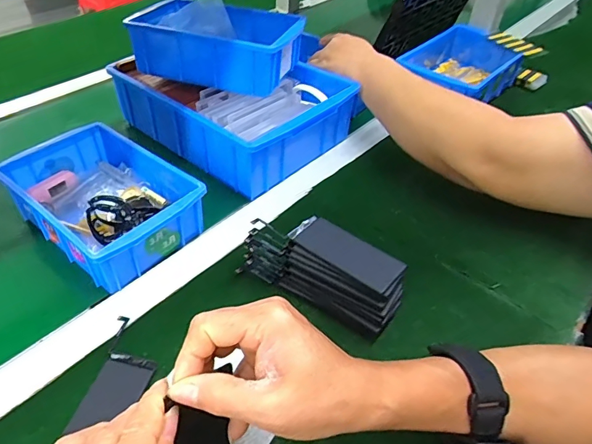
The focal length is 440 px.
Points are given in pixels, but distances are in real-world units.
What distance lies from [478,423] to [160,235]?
310 mm

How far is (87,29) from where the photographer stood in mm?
927

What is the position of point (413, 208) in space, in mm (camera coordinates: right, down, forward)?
(136, -15, 521)

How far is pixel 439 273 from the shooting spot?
1.473 feet

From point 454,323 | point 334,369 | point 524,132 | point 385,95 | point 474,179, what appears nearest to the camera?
point 334,369

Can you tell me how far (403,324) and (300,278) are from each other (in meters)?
0.102

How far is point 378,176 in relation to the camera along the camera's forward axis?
54.6cm

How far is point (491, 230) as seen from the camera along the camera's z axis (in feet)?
1.628

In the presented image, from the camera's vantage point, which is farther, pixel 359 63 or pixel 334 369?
pixel 359 63

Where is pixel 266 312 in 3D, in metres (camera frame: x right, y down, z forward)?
(-0.017, 0.050, 0.240)

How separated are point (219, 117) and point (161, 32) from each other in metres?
0.126

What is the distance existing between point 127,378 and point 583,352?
0.342 metres

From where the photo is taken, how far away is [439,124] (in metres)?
0.508

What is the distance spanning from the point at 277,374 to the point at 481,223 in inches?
13.91

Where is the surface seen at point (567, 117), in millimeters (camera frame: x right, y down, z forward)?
(267, -103, 449)

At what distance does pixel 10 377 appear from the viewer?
0.348 m

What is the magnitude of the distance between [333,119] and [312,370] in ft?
1.317

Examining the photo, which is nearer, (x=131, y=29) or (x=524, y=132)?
(x=524, y=132)

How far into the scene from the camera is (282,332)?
236mm

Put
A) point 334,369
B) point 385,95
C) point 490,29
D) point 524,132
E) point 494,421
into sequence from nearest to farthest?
point 334,369 < point 494,421 < point 524,132 < point 385,95 < point 490,29

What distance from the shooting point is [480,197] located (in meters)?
0.516

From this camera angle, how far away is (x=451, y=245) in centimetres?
48.5

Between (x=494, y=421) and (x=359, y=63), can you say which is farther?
(x=359, y=63)
